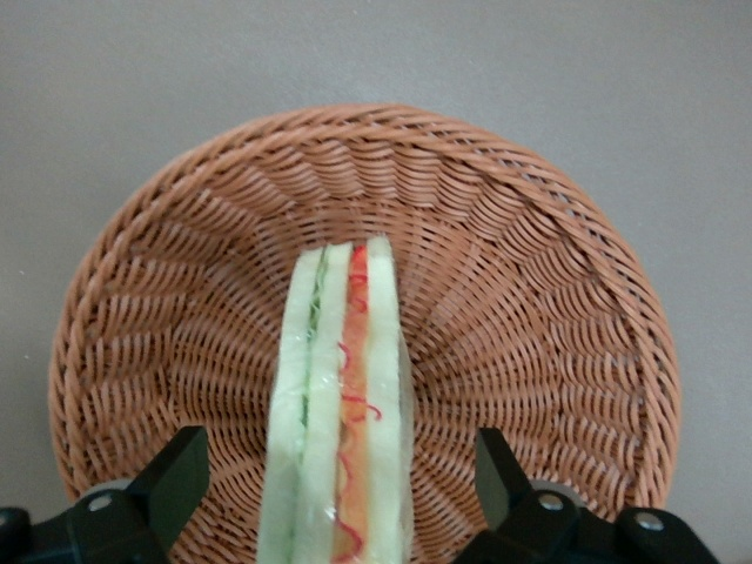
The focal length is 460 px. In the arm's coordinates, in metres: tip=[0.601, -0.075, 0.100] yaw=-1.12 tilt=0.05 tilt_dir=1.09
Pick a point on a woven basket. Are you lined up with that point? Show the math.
Woven basket: at (536, 331)
Where the gripper would land: (345, 433)
Offset right in the image ≈ 0.094 m
Offset up in the image ≈ 0.018 m
Image right, in the arm's axes = (cos(yaw), sin(yaw)) = (cos(-1.12), sin(-1.12)) = (0.436, -0.900)
Image up, in the arm's axes = (-sin(yaw), cos(yaw)) = (0.900, 0.436)
Move = offset right × image right + offset up × image up = 0.094 × (0.436, -0.900) + 0.018 × (0.900, 0.436) = (0.057, -0.077) m
Goal = tip + move = (0.601, -0.075) + (0.057, -0.077) = (0.658, -0.152) m
Distance to move = √(0.057² + (-0.077)²) = 0.096 m
Lined up (within 0.02 m)? 0.096 ≥ 0.02, so no
